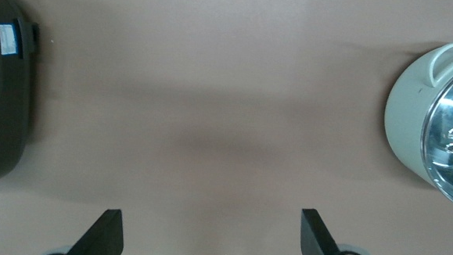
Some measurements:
Input: Suppose the picture is rotated 270 degrees counterclockwise. Is the pot located at (409, 122) then in the top or bottom half?
Output: bottom
Input: To centre the pot located at (409, 122) in a zoomed-in view, which direction should the view window pan, right or left?
Output: right
Input: Which side of the image, left or right, is nearer to the big black cooker located at (2, 113)?
Output: left
